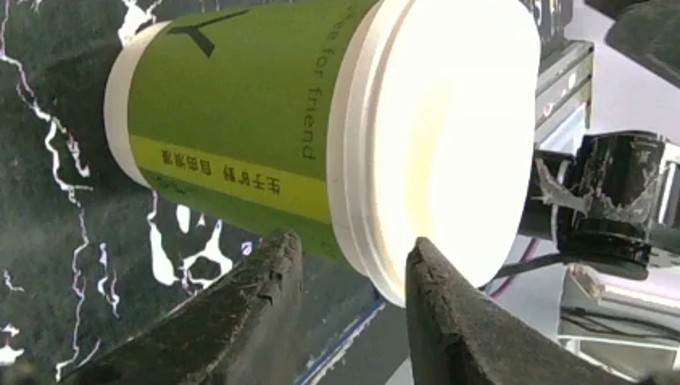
distance camera point column 590, row 29
[a] 0.692 m
[b] 0.489 m
=> a
What distance separates point column 661, row 165 from the camera?
[a] 0.415 m
[b] 0.245 m
=> a
What distance is point column 329, row 318 from the camera at?
[a] 0.369 m
[b] 0.254 m
=> a
Is point column 435, row 21 less than 0.12 m from the camera?
[a] Yes
[b] No
=> b
Using depth, how far is point column 308, row 242 from point column 590, row 29?
[a] 0.605 m
[b] 0.381 m
=> a
Point column 165, row 53 — depth?
[a] 0.404 m
[b] 0.203 m
=> b
How far does point column 661, row 165 sit from point column 165, row 53?
[a] 0.326 m
[b] 0.163 m
=> a
So how far is point column 20, row 42 from point column 435, row 21?
[a] 0.120 m
[b] 0.239 m
=> a
